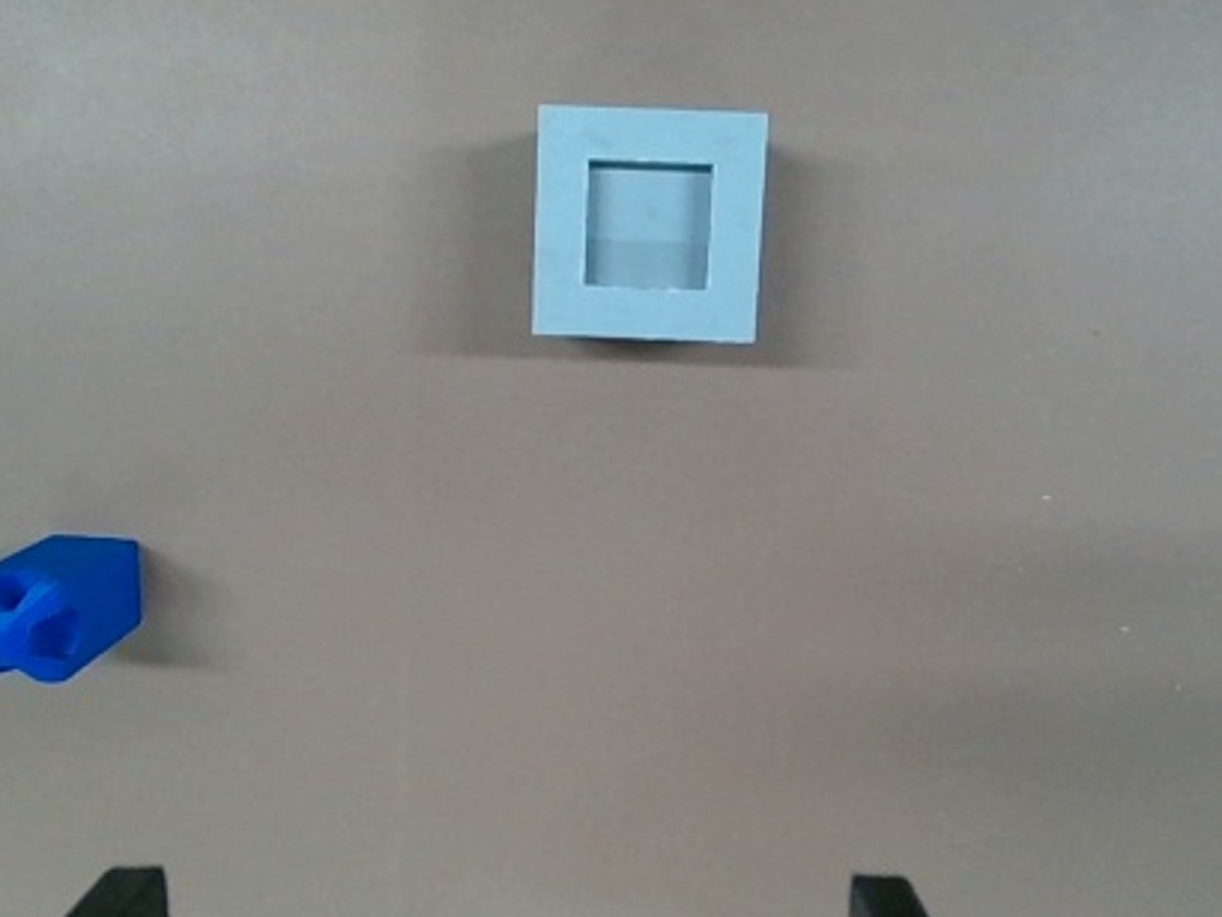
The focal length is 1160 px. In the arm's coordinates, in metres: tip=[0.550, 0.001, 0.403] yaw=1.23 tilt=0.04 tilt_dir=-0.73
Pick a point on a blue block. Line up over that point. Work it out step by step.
Blue block: at (643, 189)
Where the gripper would land: (600, 445)
Offset right in the image ≈ 0.022 m
Offset up in the image ≈ 0.115 m
Image right, in the arm's axes = (cos(yaw), sin(yaw)) = (cos(1.23), sin(1.23)) = (0.334, 0.942)
Image up, in the arm's axes = (-sin(yaw), cos(yaw)) = (-0.942, 0.334)
Move = offset right × image right + offset up × image up = 0.022 × (0.334, 0.942) + 0.115 × (-0.942, 0.334) = (-0.101, 0.059) m
Goal = tip + move = (0.550, 0.001) + (-0.101, 0.059) = (0.449, 0.060) m
Length of the move = √((-0.101)² + 0.059²) = 0.117 m
Already lined up (within 0.02 m)? 0.117 ≥ 0.02, so no
